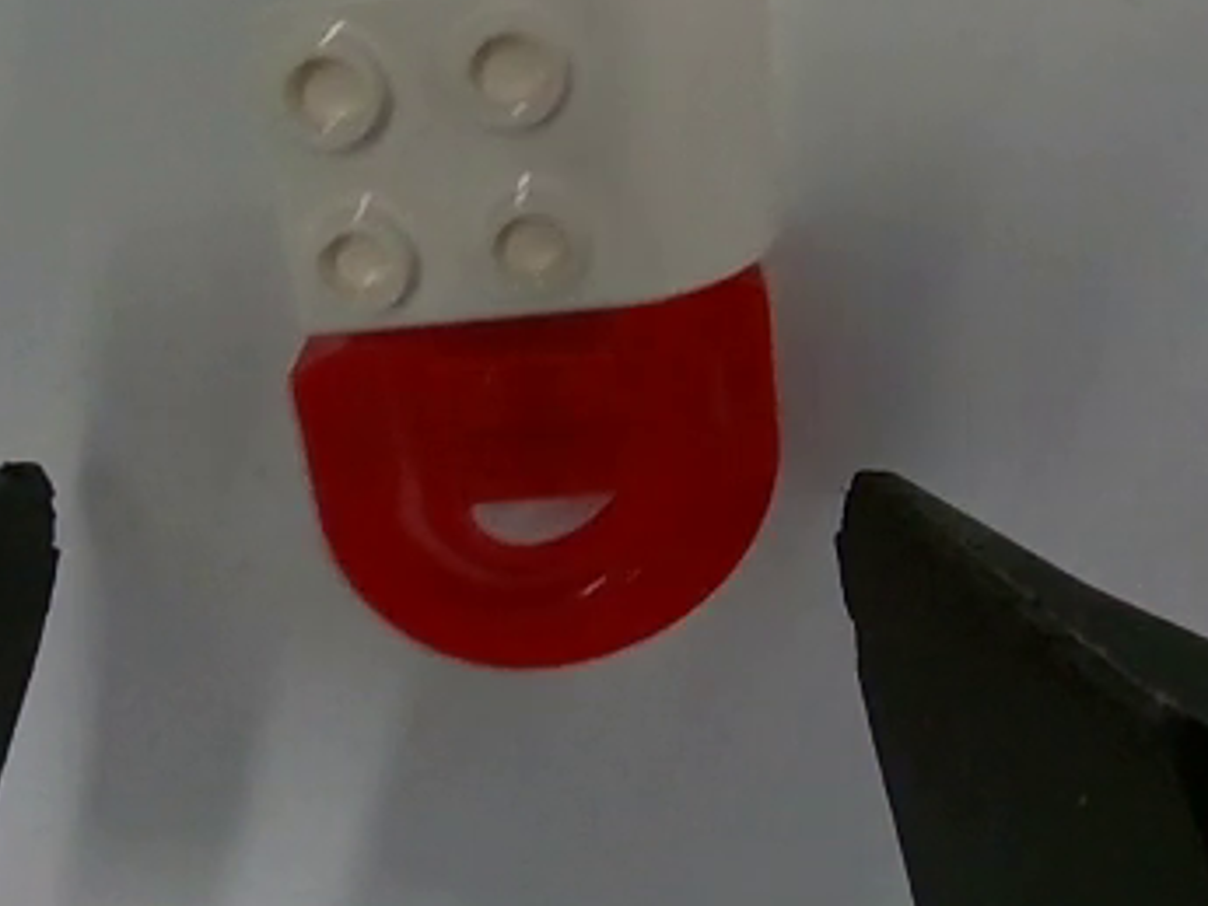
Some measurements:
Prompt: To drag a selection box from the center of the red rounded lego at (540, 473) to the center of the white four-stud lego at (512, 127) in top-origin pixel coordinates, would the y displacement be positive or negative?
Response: negative

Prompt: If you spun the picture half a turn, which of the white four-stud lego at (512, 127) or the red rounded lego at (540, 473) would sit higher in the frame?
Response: the red rounded lego

